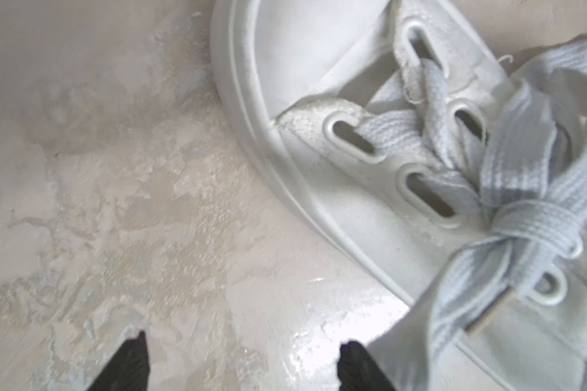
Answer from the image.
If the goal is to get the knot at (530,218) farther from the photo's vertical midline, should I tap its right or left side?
left
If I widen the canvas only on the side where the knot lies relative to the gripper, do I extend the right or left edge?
right
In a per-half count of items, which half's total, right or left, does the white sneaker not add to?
left
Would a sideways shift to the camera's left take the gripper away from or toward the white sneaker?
away from
